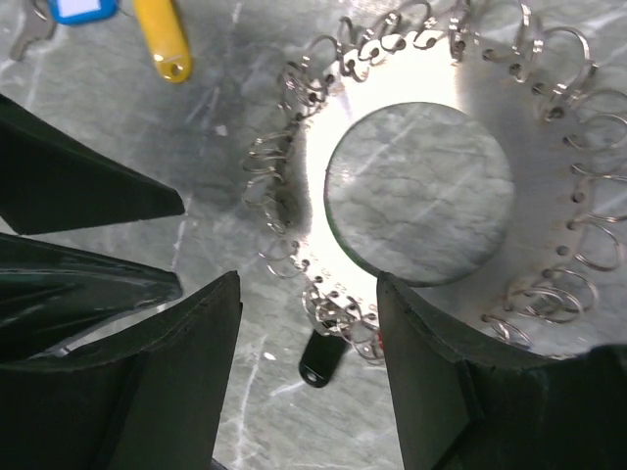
[request] Tap the silver key at pixel (40, 24) on its left side, camera view. Does the silver key at pixel (40, 24) end up closer or farther, relative to the yellow-tagged key at pixel (155, 15)?
a. closer b. farther
[reply] a
[request] Poking the silver key at pixel (40, 24) so it drifts away from the yellow-tagged key at pixel (155, 15): right or left side, as the camera sees it?
a. right b. left
[reply] a
[request] Would the blue-tagged key at pixel (74, 17) be on the left or right hand side of a person facing the camera head-on?
a. right b. left
[reply] a
